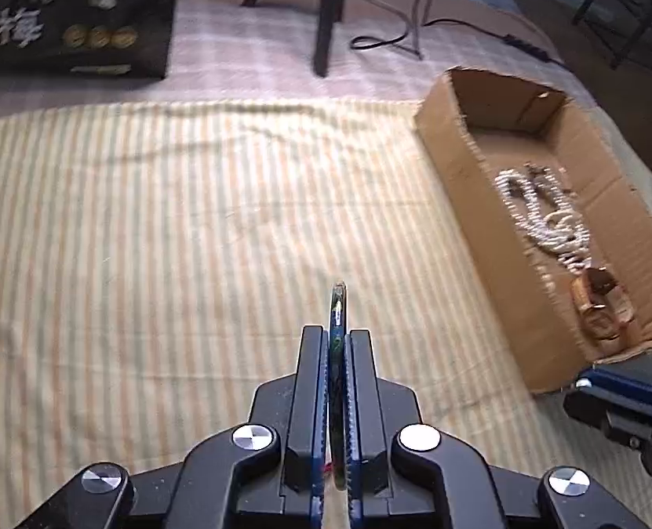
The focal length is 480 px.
3D distance between the surface at [16, 428] and the surface at [596, 322] ... 15.0 inches
the surface at [213, 9] distance to camera ... 16.7 inches
farthest of the surface at [16, 428] and the surface at [459, 454] ... the surface at [16, 428]
range to the surface at [596, 322] ... 12.7 inches
straight-line distance the surface at [384, 458] to the surface at [213, 9] ... 18.2 inches
farther object (the surface at [312, 237] | the surface at [544, 108]) ... the surface at [544, 108]
depth to the surface at [384, 458] ... 3.2 inches
